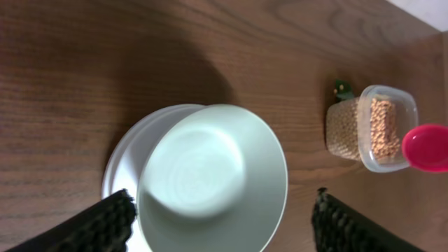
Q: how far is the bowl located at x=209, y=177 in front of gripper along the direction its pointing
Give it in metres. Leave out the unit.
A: 0.089
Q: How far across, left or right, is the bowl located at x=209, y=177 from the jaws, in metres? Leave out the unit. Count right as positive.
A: -0.014
